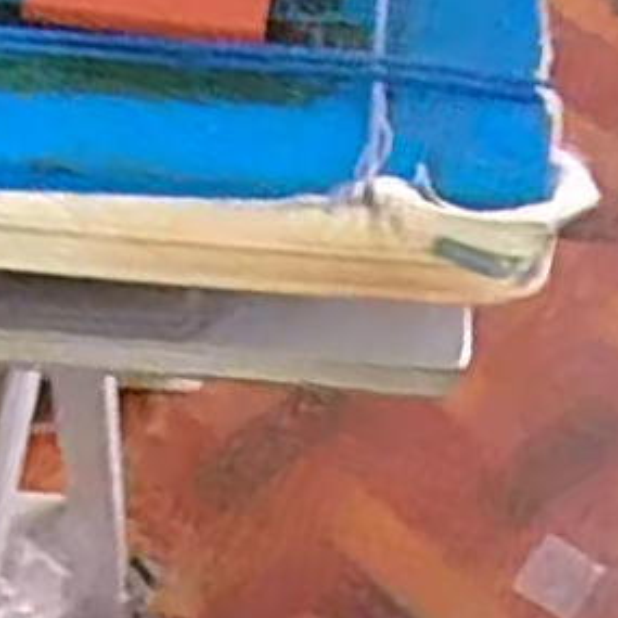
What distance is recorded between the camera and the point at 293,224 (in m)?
0.447

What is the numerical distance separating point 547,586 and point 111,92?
3.905 ft

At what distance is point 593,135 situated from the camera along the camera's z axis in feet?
6.481

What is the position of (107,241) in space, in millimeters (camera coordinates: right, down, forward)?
(-64, -21, 458)

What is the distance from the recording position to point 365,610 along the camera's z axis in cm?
150.9

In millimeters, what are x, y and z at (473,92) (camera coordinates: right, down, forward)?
(53, -70, 467)

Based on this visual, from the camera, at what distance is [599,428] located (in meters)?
1.666

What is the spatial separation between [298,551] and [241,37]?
1103mm

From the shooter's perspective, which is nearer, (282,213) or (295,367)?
(282,213)

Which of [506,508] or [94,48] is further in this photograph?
[506,508]

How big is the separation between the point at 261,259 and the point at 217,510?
1.071 metres

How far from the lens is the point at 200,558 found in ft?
4.838

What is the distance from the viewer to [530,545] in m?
1.561

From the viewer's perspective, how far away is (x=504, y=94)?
46.7cm

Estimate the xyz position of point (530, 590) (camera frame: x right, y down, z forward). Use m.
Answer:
(0.234, 0.299, 1.537)

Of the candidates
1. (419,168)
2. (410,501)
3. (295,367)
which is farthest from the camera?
(410,501)

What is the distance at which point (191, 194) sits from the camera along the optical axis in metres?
0.441

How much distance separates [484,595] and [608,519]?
0.175 meters

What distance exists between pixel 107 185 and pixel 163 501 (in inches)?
43.32

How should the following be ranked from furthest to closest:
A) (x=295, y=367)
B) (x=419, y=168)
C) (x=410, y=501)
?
(x=410, y=501)
(x=295, y=367)
(x=419, y=168)

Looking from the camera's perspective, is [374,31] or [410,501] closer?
[374,31]

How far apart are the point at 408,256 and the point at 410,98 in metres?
0.050

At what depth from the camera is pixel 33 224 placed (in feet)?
1.479
